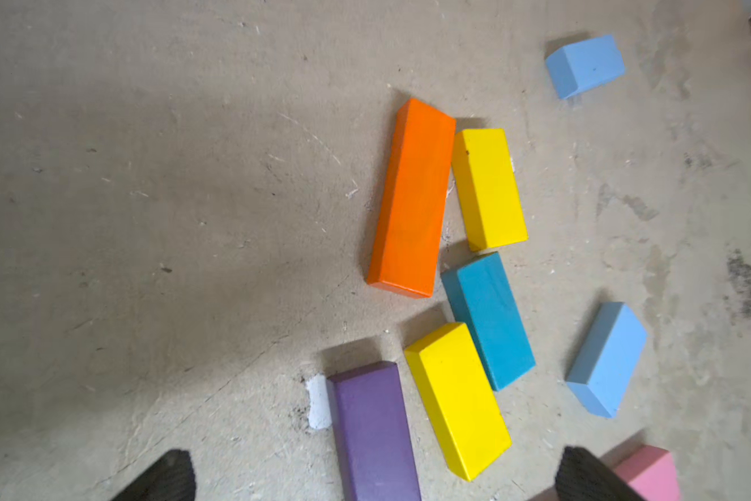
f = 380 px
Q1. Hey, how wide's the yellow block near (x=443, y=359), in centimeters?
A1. 3 cm

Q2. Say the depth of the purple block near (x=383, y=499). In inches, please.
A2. 6 in

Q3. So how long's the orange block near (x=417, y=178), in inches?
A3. 4 in

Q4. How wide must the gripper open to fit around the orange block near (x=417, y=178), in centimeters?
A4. 3 cm

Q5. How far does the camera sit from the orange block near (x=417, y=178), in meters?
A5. 0.18 m

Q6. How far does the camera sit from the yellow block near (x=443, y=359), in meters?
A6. 0.17 m

